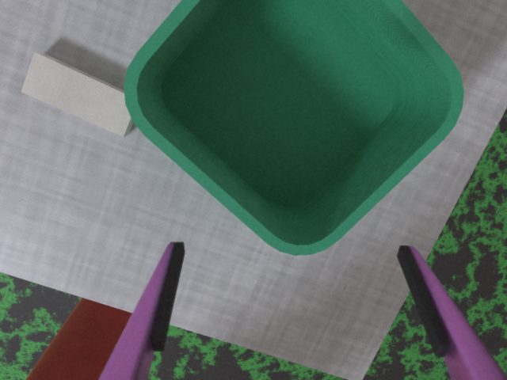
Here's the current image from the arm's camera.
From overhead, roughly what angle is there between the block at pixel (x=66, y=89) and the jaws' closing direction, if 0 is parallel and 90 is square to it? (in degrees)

25

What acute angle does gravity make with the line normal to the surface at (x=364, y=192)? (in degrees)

90

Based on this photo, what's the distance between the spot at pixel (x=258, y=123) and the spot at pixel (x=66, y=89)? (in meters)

0.108

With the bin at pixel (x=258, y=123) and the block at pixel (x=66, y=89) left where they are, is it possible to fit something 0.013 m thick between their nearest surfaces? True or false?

false

